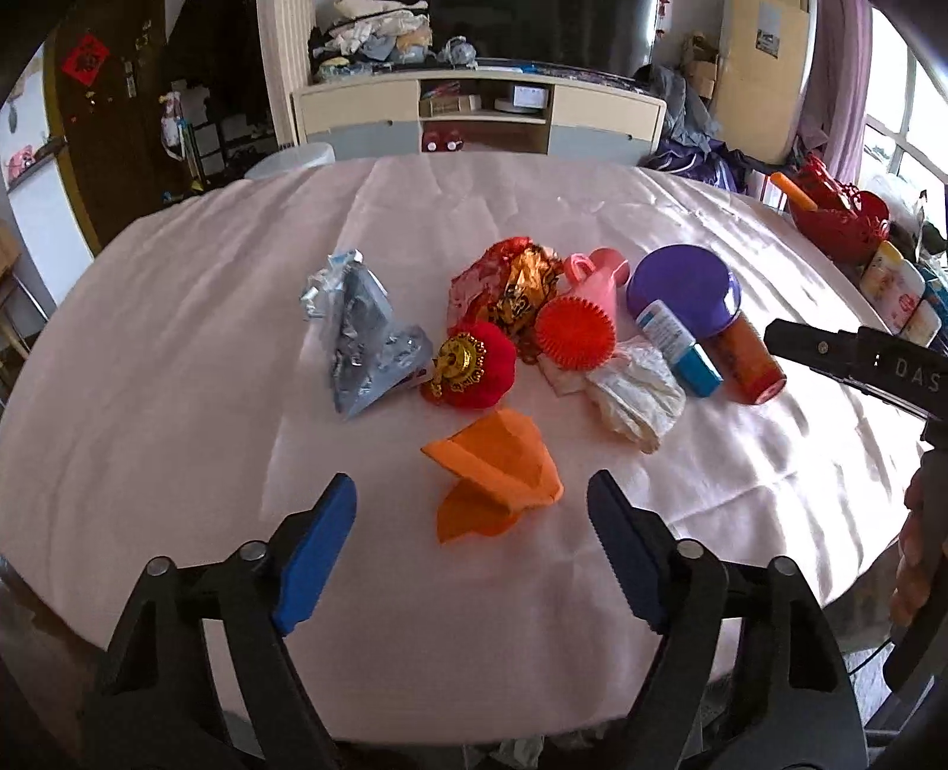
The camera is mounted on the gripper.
### To put a marker next to the worktop at pixel (178, 332) on the side nearest the red round ornament at pixel (471, 365), should it go on the left or right of the worktop at pixel (178, 332) in the photo?
right

### Suppose the crumpled white tissue at pixel (637, 394) gets packed so it sits right over the worktop at pixel (178, 332). In the photo, does the crumpled white tissue at pixel (637, 394) move left or right?
left

### Where would you grab the crumpled white tissue at pixel (637, 394), its right or left side, to pull it in toward the middle of the image?
left

